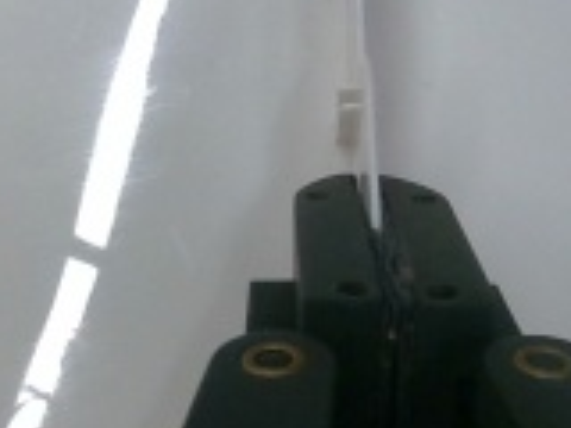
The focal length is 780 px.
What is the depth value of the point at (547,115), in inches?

The point at (547,115) sits 7.2 inches from the camera.

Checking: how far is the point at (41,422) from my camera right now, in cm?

The point at (41,422) lies at roughly 17.0 centimetres from the camera.

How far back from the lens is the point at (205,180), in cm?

Seen from the camera, the point at (205,180) lies at a depth of 18.3 centimetres.

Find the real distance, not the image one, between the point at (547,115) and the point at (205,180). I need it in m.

In the real scene, the point at (547,115) and the point at (205,180) are separated by 0.082 metres, point to point.

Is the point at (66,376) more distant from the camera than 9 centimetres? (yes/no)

yes

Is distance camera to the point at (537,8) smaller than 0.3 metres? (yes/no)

yes

